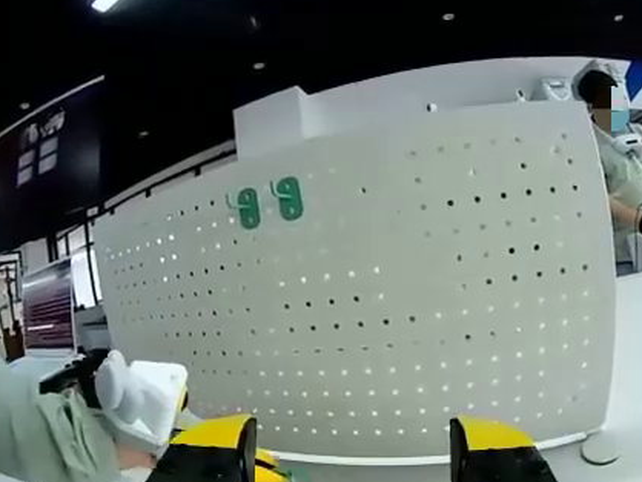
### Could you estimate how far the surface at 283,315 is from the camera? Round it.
As far as I can tell, the surface at 283,315 is 13 inches from the camera.

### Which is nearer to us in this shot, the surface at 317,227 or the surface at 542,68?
Measured from the camera, the closer of the surface at 317,227 and the surface at 542,68 is the surface at 317,227.

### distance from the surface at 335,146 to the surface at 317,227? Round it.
The distance separating the surface at 335,146 and the surface at 317,227 is roughly 3 inches.

